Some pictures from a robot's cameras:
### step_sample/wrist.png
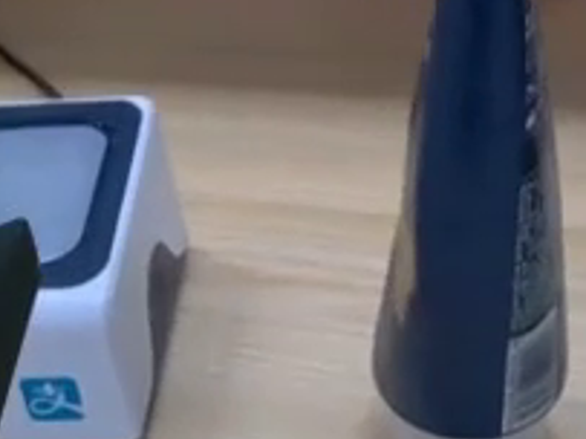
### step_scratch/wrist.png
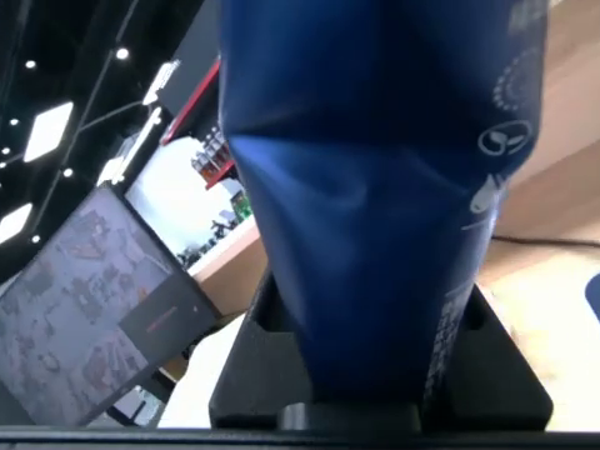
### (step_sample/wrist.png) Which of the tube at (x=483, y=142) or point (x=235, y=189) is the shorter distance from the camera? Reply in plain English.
Going with the tube at (x=483, y=142).

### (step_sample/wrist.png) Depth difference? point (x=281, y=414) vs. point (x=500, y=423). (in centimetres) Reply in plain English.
by 5.8 cm

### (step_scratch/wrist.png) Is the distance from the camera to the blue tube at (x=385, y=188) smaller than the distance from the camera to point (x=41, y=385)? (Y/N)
Y.

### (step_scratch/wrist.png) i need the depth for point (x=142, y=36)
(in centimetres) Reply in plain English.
Around 444.4 cm.

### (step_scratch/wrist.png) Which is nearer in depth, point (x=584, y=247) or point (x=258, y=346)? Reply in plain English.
It's point (x=258, y=346).

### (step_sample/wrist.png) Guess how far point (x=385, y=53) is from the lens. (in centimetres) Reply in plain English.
That's 50.2 cm.

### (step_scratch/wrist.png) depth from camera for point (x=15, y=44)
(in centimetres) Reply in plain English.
Point (x=15, y=44) sits about 344.7 cm away.

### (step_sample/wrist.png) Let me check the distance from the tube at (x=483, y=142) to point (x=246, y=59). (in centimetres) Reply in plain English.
About 33.3 cm apart.

